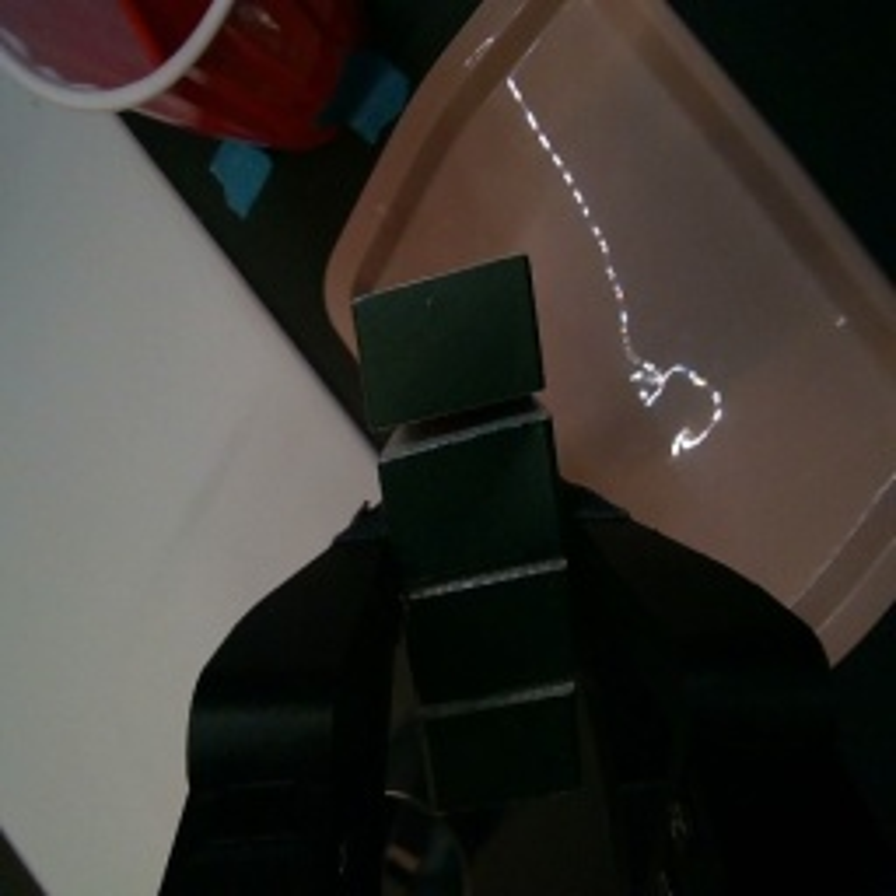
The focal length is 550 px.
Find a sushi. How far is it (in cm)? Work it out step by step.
Location: (456, 351)
Endpoints: (393, 546), (562, 522)
Size in pixels = √((562 - 393)² + (546 - 522)²) = 171 px
Real size ≈ 3.3 cm
Depth = focal length · real size / size in pixels = 550 · 3.3 / 171 = 10.6 cm
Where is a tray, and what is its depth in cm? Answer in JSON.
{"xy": [750, 211], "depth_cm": 20.7}
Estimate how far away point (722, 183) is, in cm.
20.8
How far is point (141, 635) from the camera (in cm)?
29.5
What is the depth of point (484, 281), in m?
0.099
